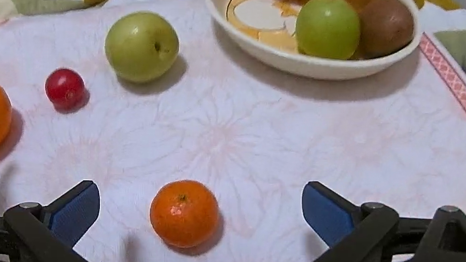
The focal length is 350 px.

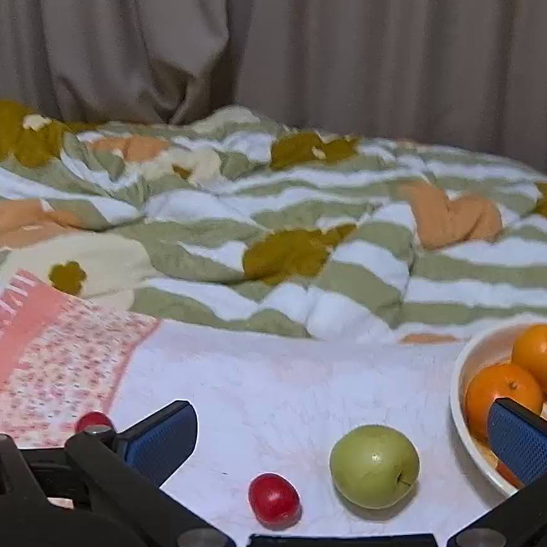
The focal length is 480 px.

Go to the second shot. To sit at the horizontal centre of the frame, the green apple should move left.
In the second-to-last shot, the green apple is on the right.
